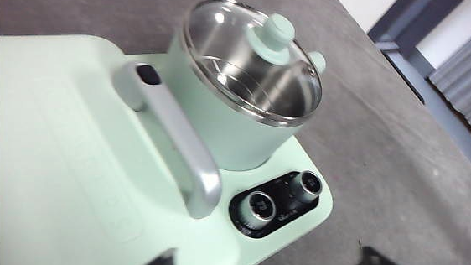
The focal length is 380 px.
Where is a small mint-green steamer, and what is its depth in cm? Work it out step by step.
Location: (248, 113)
Edges: (183, 21), (292, 133)
Apparent span = √((292 − 183)² + (133 − 21)²) = 156 px
True span ≈ 14.3 cm
Distance = focal length × true span ÷ apparent span = 380 × 14.3 ÷ 156 = 34.8 cm
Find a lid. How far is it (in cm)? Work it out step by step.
Location: (244, 51)
Edges: (198, 3), (310, 114)
Apparent span = √((310 − 198)² + (114 − 3)²) = 158 px
True span ≈ 15.2 cm
Distance = focal length × true span ÷ apparent span = 380 × 15.2 ÷ 158 = 36.6 cm
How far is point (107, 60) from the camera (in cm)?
34.8
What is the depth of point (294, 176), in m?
0.45
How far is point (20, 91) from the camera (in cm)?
28.5
